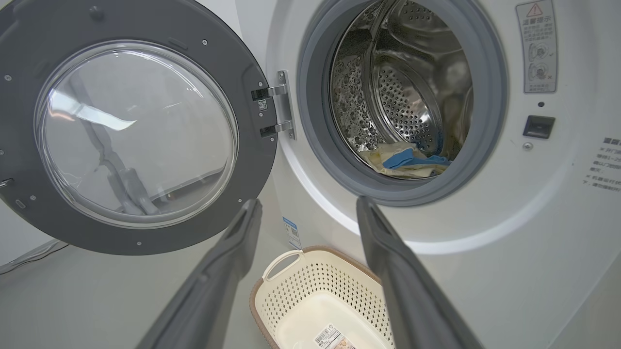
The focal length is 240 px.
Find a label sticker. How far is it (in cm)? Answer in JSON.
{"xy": [546, 64], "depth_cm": 20.5}
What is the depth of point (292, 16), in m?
0.391
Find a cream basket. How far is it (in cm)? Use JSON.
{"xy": [324, 292], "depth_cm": 60.1}
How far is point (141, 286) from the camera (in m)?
0.702
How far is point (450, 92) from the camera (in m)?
0.595
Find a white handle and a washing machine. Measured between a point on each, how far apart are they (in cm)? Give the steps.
White handle: pixel (294, 252), depth ≈ 55.4 cm
Washing machine: pixel (160, 110), depth ≈ 37.0 cm
Offset in the image plane ≈ 34.4 cm
Depth offset = 55.4 - 37.0 = 18.4 cm
Distance = √(offset in the image plane² + depth offset²) = √(34.4² + 18.4²) = 39.0 cm
